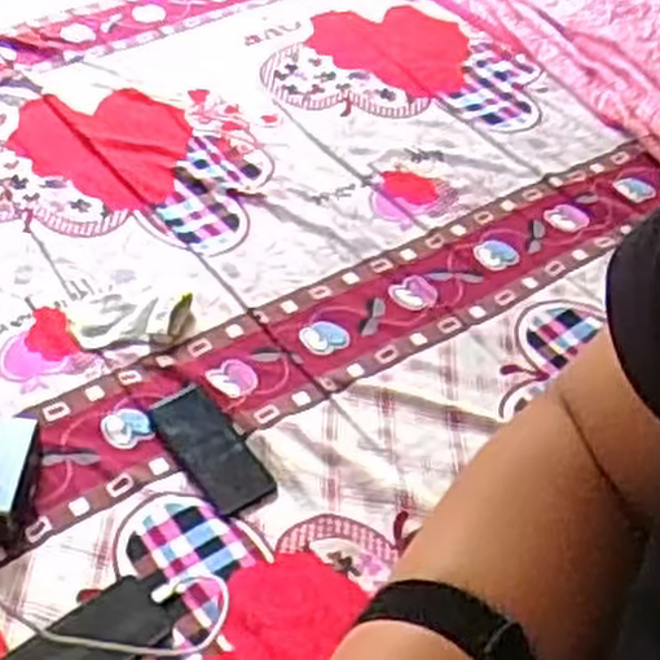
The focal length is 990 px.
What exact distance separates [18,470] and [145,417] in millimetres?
168

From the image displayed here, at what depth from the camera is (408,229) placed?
1419 mm

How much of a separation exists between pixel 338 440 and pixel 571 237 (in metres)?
0.523

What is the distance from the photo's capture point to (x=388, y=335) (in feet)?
4.220

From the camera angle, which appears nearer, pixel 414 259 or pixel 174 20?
pixel 414 259

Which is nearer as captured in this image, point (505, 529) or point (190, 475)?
point (505, 529)

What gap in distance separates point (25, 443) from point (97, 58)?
31.43 inches

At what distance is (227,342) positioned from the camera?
48.78 inches

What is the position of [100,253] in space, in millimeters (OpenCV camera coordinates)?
(-310, -104, 1321)

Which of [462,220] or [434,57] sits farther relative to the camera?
[434,57]

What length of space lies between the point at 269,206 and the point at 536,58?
2.155ft

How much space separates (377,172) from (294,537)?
0.631 m

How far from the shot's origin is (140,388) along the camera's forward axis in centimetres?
117.7

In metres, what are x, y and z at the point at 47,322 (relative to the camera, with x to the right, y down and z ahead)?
(-0.354, -0.009, 1.227)

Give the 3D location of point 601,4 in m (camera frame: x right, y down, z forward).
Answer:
(0.488, -0.588, 1.784)

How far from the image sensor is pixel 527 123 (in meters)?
1.653

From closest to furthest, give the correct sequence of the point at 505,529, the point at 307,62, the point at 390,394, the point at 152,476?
the point at 505,529 < the point at 152,476 < the point at 390,394 < the point at 307,62

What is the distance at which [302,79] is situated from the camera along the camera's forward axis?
1.666m

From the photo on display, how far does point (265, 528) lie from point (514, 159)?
0.776 m

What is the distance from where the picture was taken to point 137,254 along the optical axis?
4.333 feet

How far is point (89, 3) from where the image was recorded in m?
1.706

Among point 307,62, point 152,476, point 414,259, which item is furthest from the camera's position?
point 307,62

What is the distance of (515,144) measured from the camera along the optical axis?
1614mm
